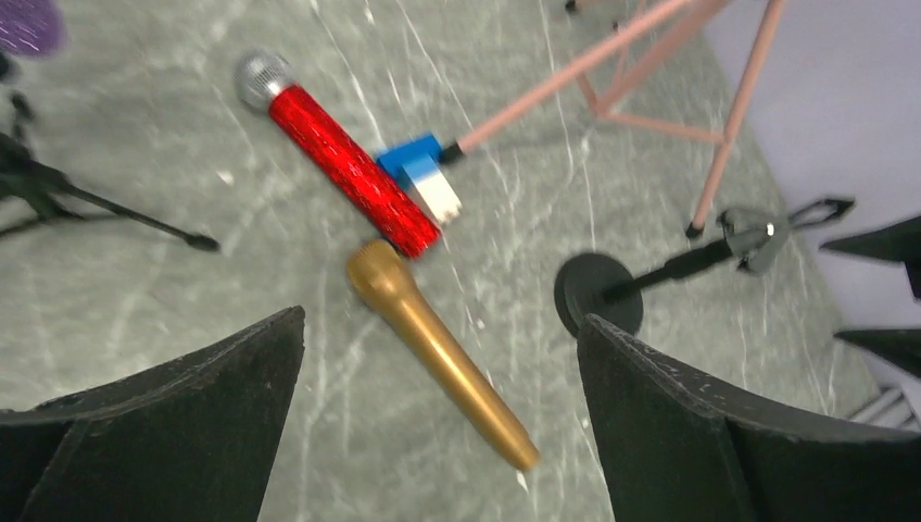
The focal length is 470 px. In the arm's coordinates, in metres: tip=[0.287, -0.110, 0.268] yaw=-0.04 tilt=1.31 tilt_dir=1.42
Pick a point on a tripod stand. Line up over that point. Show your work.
Tripod stand: at (33, 182)
Spot straight below the gripper: (320, 401)
Offset right in the picture ≈ -0.189 m
Offset up in the picture ≈ 0.105 m
Picture right, in the arm's axes = (cos(yaw), sin(yaw)) = (cos(-0.04), sin(-0.04)) = (0.999, -0.040)
Picture up, in the arm's axes = (-sin(yaw), cos(yaw)) = (0.040, 0.999)
Move = offset right × picture right + offset up × picture up = -0.189 × (0.999, -0.040) + 0.105 × (0.040, 0.999) = (-0.185, 0.112) m
Target = tip + move = (0.287, -0.110) + (-0.185, 0.112) = (0.102, 0.002) m
Length of the move = √((-0.185)² + 0.112²) = 0.216 m
Lined up before moving (within 0.02 m)? 0.216 ≥ 0.02, so no
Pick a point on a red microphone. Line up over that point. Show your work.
Red microphone: at (269, 91)
Spot straight below the gripper: (320, 401)
Offset right in the picture ≈ -0.080 m
Offset up in the picture ≈ 0.243 m
Picture right, in the arm's axes = (cos(yaw), sin(yaw)) = (cos(-0.04), sin(-0.04)) = (0.999, -0.040)
Picture up, in the arm's axes = (-sin(yaw), cos(yaw)) = (0.040, 0.999)
Move = offset right × picture right + offset up × picture up = -0.080 × (0.999, -0.040) + 0.243 × (0.040, 0.999) = (-0.070, 0.246) m
Target = tip + move = (0.287, -0.110) + (-0.070, 0.246) = (0.217, 0.136) m
Length of the move = √((-0.070)² + 0.246²) = 0.256 m
Lined up before moving (within 0.02 m)? 0.256 ≥ 0.02, so no
